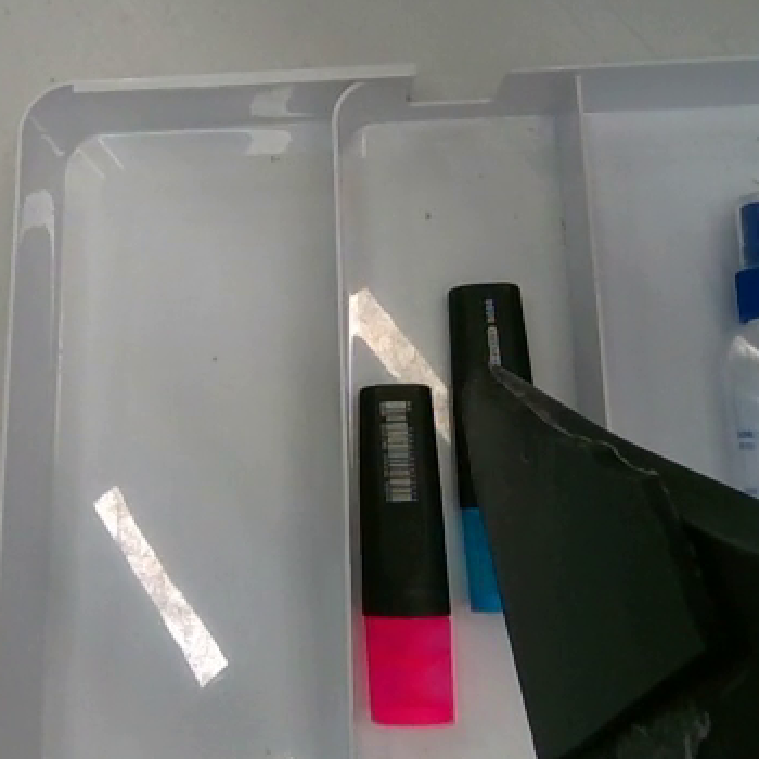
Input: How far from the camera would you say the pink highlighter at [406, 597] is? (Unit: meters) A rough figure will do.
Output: Approximately 0.26 meters.
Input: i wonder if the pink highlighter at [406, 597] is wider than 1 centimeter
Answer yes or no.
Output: Yes.
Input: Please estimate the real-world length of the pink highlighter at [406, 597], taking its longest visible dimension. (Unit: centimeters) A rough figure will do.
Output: I make the pink highlighter at [406, 597] about 10 centimeters.
